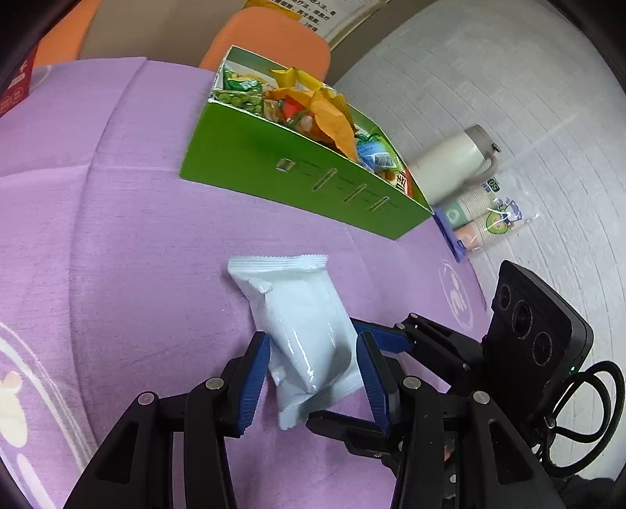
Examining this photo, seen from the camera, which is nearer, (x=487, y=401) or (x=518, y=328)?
(x=487, y=401)

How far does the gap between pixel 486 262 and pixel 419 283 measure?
38.6 centimetres

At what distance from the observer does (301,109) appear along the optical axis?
0.16 meters

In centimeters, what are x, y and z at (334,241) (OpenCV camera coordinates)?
(1.9, -3.2, 22.8)

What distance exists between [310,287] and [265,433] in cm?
9.0

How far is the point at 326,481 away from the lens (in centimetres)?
11.5

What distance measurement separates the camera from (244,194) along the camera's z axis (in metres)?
0.18

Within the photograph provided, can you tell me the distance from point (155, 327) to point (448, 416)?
0.14 m

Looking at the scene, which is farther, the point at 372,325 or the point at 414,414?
the point at 372,325

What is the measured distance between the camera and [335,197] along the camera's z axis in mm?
212

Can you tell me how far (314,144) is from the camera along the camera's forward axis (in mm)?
152

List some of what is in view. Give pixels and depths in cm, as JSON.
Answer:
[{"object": "white sealed snack packet", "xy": [297, 305], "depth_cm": 13.0}, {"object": "open green box", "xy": [294, 157], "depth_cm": 16.0}, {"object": "purple tablecloth", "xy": [137, 235], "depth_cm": 11.4}, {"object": "cream flask", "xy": [450, 168], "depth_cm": 47.8}]

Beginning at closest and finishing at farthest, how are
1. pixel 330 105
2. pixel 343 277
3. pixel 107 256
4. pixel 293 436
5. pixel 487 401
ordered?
pixel 487 401
pixel 107 256
pixel 293 436
pixel 330 105
pixel 343 277

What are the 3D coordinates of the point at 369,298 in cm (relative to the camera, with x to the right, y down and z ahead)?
(5.2, 2.2, 22.5)

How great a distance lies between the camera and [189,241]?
13.6cm

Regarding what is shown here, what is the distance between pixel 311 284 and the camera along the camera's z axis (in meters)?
0.14

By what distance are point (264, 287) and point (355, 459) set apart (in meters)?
0.14

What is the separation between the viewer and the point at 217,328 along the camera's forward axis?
4.94 inches
